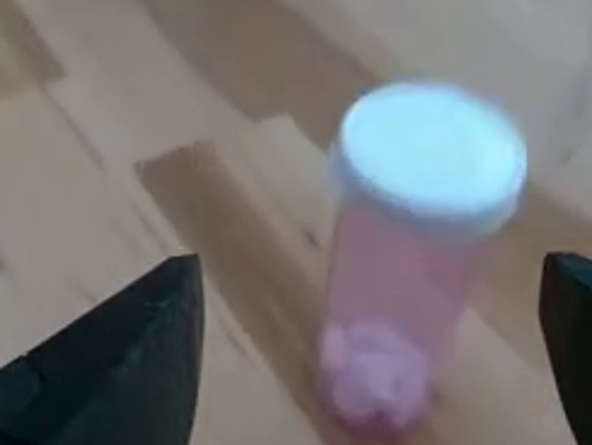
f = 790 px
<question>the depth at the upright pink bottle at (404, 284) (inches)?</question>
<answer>About 4.6 in from the camera.</answer>
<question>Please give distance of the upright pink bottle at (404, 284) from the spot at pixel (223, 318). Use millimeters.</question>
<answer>Approximately 55 mm.</answer>
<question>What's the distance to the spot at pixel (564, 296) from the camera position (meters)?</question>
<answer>Looks like 0.098 m.</answer>
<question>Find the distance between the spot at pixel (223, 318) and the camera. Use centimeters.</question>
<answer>Looks like 16.1 cm.</answer>
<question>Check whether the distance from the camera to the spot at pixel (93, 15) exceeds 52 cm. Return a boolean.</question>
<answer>False</answer>
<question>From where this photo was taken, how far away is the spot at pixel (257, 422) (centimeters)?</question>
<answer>Close to 14.6 cm.</answer>
